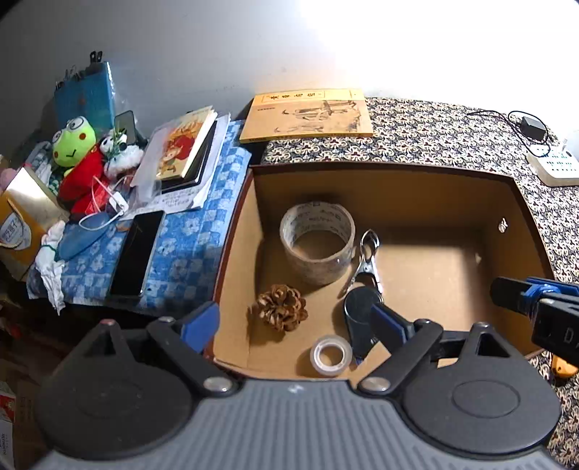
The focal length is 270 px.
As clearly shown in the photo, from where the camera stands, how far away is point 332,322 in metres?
0.277

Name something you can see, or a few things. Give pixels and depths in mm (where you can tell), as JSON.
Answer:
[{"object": "brown cardboard box", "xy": [380, 188], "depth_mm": 281}, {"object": "phone", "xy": [138, 250], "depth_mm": 369}, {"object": "small clear tape roll", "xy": [331, 355]}, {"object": "yellow book", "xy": [308, 116], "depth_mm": 478}, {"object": "pine cone", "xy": [282, 307], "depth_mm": 254}, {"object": "metal clip", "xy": [366, 266], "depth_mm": 292}]

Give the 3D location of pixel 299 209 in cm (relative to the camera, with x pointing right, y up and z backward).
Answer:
(0.3, 3.3, -29.9)

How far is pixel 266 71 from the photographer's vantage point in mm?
502

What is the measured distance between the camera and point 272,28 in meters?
0.419

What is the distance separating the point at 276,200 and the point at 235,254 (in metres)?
0.091

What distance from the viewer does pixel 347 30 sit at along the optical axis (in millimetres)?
411

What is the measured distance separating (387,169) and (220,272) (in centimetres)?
18.9

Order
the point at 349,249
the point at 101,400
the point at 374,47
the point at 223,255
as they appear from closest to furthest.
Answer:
the point at 101,400, the point at 223,255, the point at 349,249, the point at 374,47

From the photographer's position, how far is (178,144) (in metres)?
0.474

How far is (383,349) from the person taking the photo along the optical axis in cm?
25.3

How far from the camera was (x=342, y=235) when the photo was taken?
1.031 ft

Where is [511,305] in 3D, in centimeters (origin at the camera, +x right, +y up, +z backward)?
(11.7, -3.6, -10.8)

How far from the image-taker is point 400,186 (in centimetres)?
27.5

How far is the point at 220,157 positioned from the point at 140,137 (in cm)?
25.4

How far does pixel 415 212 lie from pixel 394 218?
28 millimetres

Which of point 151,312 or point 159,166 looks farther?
point 159,166

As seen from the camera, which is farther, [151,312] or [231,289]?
[151,312]
